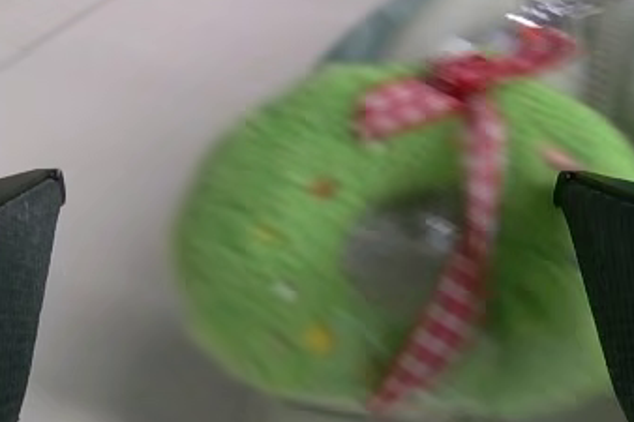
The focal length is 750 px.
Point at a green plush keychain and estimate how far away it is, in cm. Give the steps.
Position in the image: (377, 257)
Edges: (413, 68), (413, 411)
Apparent size = 411 - 68 = 343 px
True size ≈ 5.4 cm
Depth = focal length · true size / apparent size = 750 · 5.4 / 343 = 11.8 cm
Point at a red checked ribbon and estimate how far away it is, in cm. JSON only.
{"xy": [456, 85], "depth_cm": 11.3}
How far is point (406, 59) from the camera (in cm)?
13.3
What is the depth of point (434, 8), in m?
0.14
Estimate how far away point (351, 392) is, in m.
0.12
